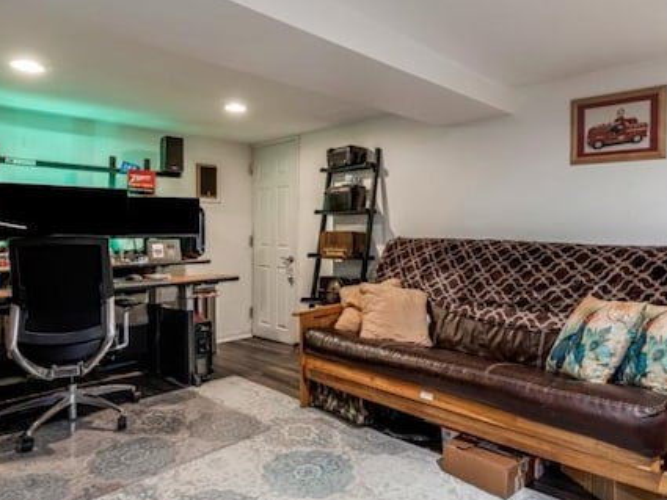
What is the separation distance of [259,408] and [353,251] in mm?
1495

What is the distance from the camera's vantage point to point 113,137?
14.7ft

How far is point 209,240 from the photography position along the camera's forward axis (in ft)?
17.0

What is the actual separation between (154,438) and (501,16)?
2.88 metres

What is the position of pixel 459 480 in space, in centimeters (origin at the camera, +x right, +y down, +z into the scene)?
(60, 109, 233)

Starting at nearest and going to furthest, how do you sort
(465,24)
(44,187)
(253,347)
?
(465,24)
(44,187)
(253,347)

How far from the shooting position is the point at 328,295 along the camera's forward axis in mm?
4143

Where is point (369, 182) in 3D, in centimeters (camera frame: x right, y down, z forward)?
(33, -60, 432)

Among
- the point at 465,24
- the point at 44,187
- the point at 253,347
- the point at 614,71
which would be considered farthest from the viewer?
the point at 253,347

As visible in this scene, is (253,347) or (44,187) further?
(253,347)

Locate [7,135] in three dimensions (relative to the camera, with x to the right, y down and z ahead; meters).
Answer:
(-2.53, -0.90, 3.95)

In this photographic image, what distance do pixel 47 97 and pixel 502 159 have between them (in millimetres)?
3318

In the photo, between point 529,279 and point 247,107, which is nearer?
point 529,279

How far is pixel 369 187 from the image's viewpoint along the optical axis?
14.1 feet

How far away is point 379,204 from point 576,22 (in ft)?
7.52

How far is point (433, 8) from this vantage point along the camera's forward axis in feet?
7.00

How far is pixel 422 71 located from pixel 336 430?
6.91 ft

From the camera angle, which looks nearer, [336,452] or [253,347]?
[336,452]

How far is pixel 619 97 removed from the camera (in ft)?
9.18

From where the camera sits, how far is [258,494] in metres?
2.26

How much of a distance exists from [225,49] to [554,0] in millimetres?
1460

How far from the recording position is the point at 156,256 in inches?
170

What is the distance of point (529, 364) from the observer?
267cm
